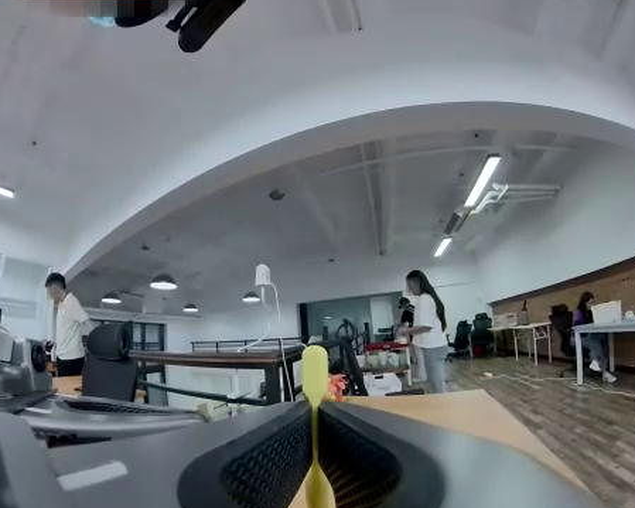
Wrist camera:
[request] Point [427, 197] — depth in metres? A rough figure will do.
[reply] Roughly 3.7 m.
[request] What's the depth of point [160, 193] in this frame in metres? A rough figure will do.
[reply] Roughly 1.5 m.
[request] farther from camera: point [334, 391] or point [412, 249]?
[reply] Point [412, 249].
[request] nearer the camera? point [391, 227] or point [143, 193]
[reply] Point [143, 193].
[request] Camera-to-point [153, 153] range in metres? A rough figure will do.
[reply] Roughly 1.8 m.
